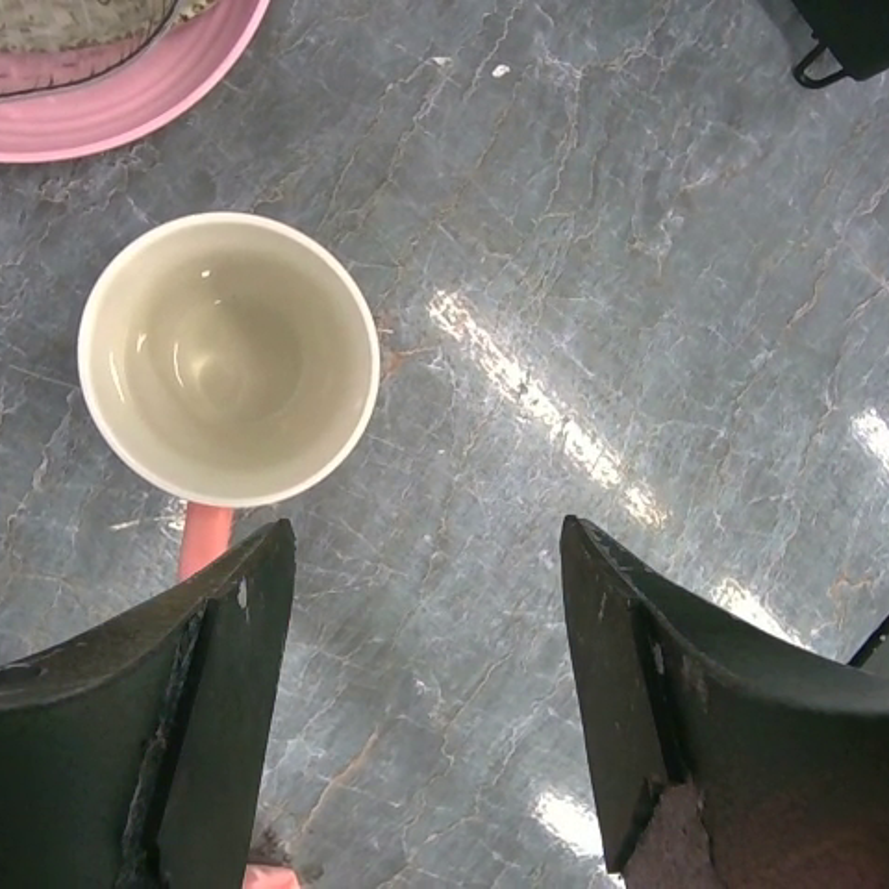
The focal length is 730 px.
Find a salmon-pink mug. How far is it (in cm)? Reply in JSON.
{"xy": [228, 343], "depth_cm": 29.9}
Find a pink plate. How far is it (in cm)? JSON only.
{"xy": [100, 115], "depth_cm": 25.7}
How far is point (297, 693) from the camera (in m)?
0.324
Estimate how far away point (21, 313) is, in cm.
28.0
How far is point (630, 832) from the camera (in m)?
0.097
